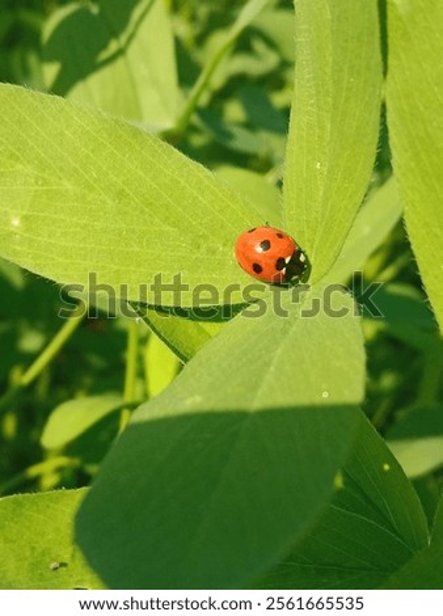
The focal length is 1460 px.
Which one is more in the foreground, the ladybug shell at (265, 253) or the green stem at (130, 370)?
ladybug shell
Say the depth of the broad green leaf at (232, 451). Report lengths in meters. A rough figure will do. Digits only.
0.11
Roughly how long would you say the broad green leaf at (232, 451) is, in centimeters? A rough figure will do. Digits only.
3
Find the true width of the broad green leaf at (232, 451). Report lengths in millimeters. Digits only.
15
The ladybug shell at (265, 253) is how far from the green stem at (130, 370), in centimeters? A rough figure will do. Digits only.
6
